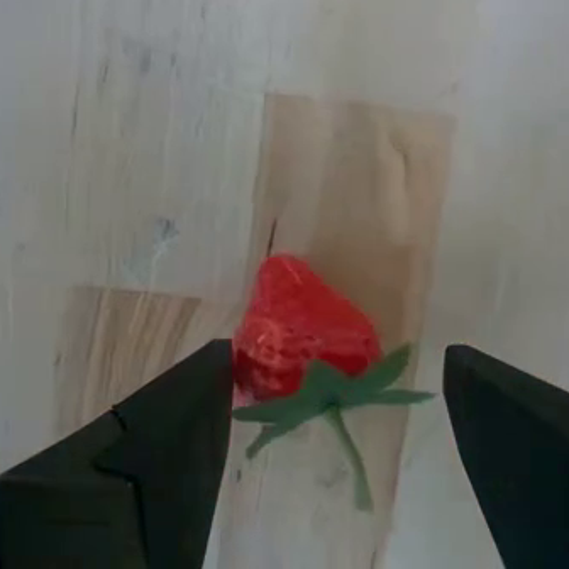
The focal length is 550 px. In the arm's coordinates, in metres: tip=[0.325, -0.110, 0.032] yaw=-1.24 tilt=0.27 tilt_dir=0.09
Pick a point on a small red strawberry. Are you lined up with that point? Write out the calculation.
Small red strawberry: pixel (297, 336)
Spot straight below the gripper: (341, 364)
Gap right in the image ≈ -0.009 m
Gap up in the image ≈ 0.006 m
Image right, in the arm's axes = (cos(yaw), sin(yaw)) = (cos(-1.24), sin(-1.24)) = (0.325, -0.946)
Image up, in the arm's axes = (-sin(yaw), cos(yaw)) = (0.946, 0.325)
Move = gap right × image right + gap up × image up = -0.009 × (0.325, -0.946) + 0.006 × (0.946, 0.325) = (0.003, 0.010) m
New position = tip + move = (0.325, -0.110) + (0.003, 0.010) = (0.328, -0.100) m
Distance to move = √(0.003² + 0.010²) = 0.010 m
Lined up (within 0.02 m)? 0.010 < 0.02, so yes
